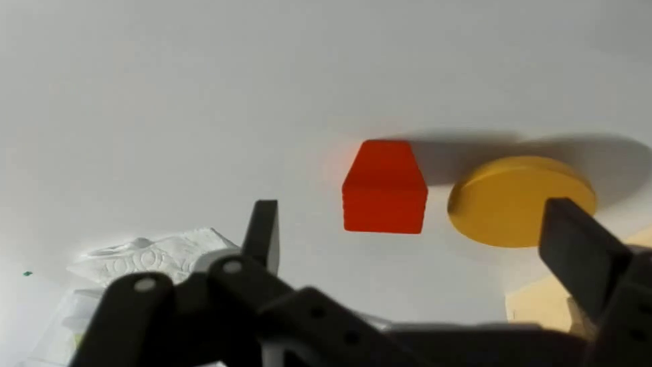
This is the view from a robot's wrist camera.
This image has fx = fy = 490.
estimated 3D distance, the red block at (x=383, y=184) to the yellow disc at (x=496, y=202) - 65 millimeters.
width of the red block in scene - 40 millimeters.
